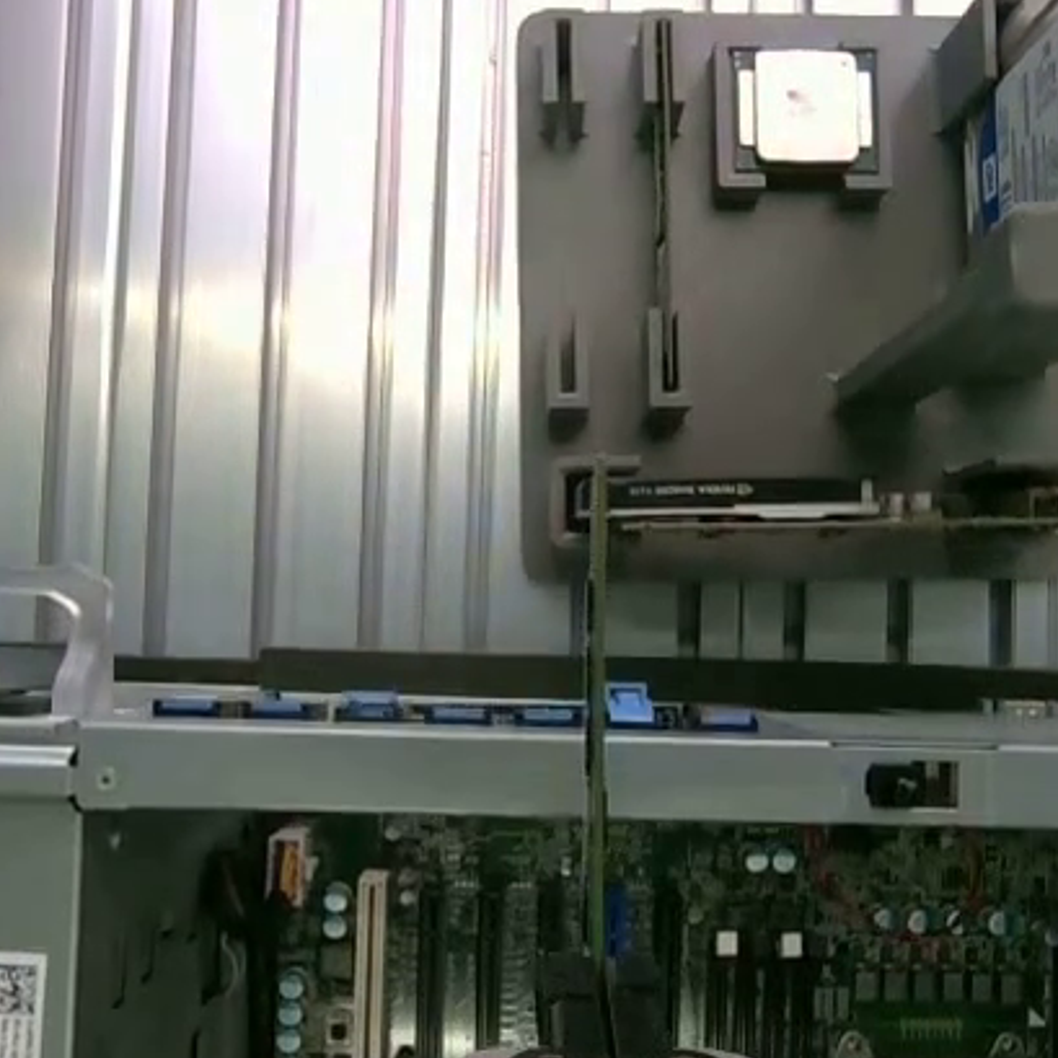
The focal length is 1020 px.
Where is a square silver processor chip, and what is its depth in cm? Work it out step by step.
Position in the image: (810, 122)
Edge pixels: (808, 50), (808, 164)
Span in the image = 164 - 50 = 114 px
Real span ≈ 4.3 cm
Depth = focal length · real span / span in the image = 1020 · 4.3 / 114 = 38.5 cm
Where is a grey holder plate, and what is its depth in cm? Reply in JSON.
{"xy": [792, 283], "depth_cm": 38.1}
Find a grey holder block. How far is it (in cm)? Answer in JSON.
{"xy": [1046, 285], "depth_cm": 24.3}
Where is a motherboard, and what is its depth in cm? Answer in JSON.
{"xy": [816, 950], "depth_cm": 33.9}
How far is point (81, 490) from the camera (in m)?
0.38
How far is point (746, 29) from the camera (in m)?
0.39
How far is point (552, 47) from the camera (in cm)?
36.2
